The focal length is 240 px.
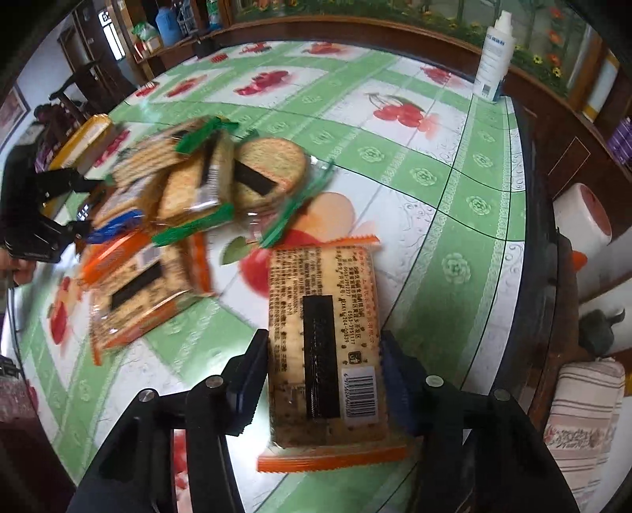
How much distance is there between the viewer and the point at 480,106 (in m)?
0.235

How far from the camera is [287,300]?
0.393ft

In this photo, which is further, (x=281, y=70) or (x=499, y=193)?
(x=281, y=70)

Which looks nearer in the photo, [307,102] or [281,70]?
[307,102]

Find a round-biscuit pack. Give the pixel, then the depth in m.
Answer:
[273, 174], 0.164 m

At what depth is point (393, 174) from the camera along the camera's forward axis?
181 mm

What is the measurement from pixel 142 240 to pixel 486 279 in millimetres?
247

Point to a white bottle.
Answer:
[494,55]

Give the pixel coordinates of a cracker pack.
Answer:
[324, 347]

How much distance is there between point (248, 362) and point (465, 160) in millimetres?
242

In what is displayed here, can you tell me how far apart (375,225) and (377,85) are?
23.4 centimetres

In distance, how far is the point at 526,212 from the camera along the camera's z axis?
0.470ft

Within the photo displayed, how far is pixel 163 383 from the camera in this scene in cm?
12.5

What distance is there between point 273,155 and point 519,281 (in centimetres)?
20.5

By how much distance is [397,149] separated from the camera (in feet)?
0.634

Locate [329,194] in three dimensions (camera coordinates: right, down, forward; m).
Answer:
(0.005, -0.058, 0.175)

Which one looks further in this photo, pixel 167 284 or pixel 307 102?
pixel 307 102

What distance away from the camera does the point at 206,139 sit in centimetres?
15.1

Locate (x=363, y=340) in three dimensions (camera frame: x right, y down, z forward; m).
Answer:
(0.019, 0.031, 0.107)

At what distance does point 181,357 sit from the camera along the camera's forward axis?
0.435 feet
